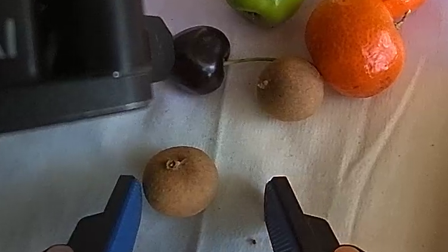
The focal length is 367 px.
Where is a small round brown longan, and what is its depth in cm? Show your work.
Location: (181, 181)
Edges: (180, 145), (180, 217)
Apparent size = 217 - 145 = 72 px
Actual size: about 2.5 cm
Depth = focal length * actual size / apparent size = 367 * 2.5 / 72 = 12.7 cm
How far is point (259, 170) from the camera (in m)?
0.132
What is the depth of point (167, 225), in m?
0.129
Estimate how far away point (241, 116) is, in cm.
14.2
